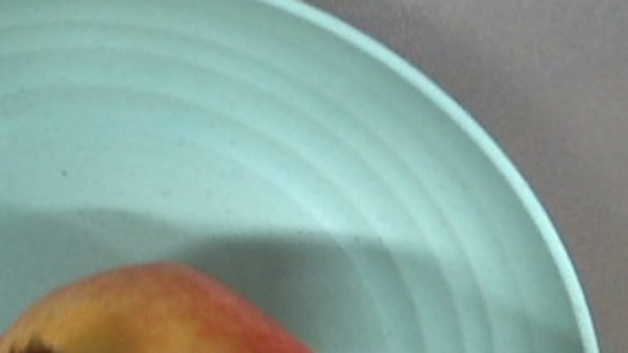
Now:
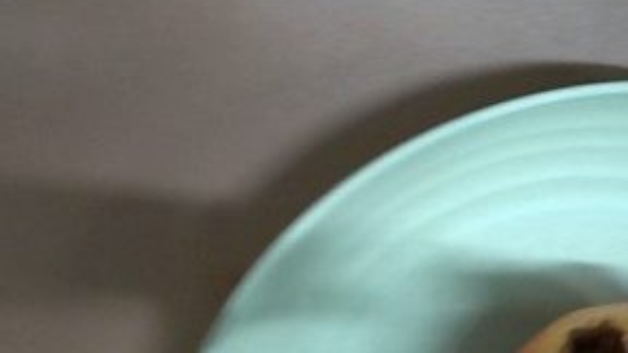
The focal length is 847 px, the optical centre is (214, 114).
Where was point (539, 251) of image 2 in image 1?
[30, 179]
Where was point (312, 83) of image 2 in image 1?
out of view
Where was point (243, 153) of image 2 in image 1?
out of view
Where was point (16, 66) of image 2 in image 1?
out of view
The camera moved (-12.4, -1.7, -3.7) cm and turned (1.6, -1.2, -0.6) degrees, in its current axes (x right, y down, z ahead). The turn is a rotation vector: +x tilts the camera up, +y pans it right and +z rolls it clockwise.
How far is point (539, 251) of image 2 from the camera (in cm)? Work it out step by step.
In image 1: (30, 179)
Lens distortion: small
Corrected for the turn = (30, 179) rotated by (-1.6, 1.2, 0.6) degrees = (47, 201)
Disparity in x = 47 − 539 = -492 px
Pixels from centre = 47 − 214 = -167 px
Depth = (focal length × move right − pixels from centre × move ahead) ÷ disparity = (847 × (-12.4) − (-167) × (-3.7)) ÷ (-492) = (-10502.8 − 617.9) ÷ (-492) = -11120.7 ÷ (-492) = 22.6 cm
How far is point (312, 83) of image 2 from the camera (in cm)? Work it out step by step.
In image 1: out of view, so can't triangulate
Estimated depth ≈ 22.1 cm
